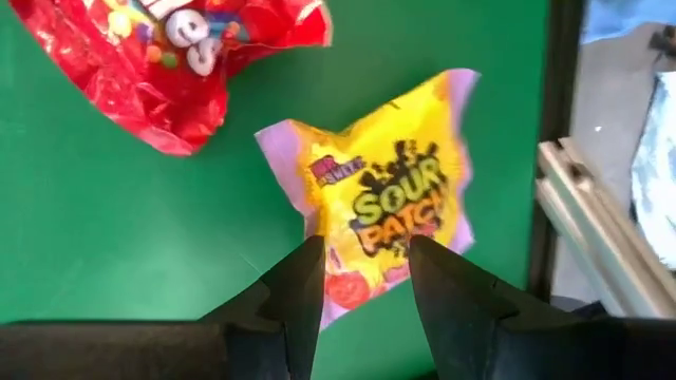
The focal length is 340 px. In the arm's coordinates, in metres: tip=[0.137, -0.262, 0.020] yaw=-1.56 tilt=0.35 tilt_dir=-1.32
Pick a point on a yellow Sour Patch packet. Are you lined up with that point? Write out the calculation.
Yellow Sour Patch packet: pixel (391, 201)
Going straight down, the gripper lands at: (366, 246)
Gap right in the picture ≈ 0.008 m
Gap up in the picture ≈ 0.015 m
Picture right, in the arm's axes = (cos(yaw), sin(yaw)) = (cos(-1.56), sin(-1.56)) = (0.011, -1.000)
Picture up, in the arm's axes = (-sin(yaw), cos(yaw)) = (1.000, 0.011)
Move = gap right × picture right + gap up × picture up = 0.008 × (0.011, -1.000) + 0.015 × (1.000, 0.011) = (0.015, -0.008) m
Target = tip + move = (0.137, -0.262) + (0.015, -0.008) = (0.152, -0.270) m
Length of the move = √(0.015² + (-0.008)²) = 0.017 m
Lined up (within 0.02 m)? 0.017 < 0.02, so yes
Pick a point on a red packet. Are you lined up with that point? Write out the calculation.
Red packet: pixel (181, 63)
Going straight down, the gripper lands at: (366, 246)
Gap right in the picture ≈ -0.050 m
Gap up in the picture ≈ 0.057 m
Picture right, in the arm's axes = (cos(yaw), sin(yaw)) = (cos(-1.56), sin(-1.56)) = (0.011, -1.000)
Picture up, in the arm's axes = (-sin(yaw), cos(yaw)) = (1.000, 0.011)
Move = gap right × picture right + gap up × picture up = -0.050 × (0.011, -1.000) + 0.057 × (1.000, 0.011) = (0.056, 0.051) m
Target = tip + move = (0.137, -0.262) + (0.056, 0.051) = (0.193, -0.211) m
Length of the move = √(0.056² + 0.051²) = 0.076 m
Lined up (within 0.02 m)? 0.076 ≥ 0.02, so no
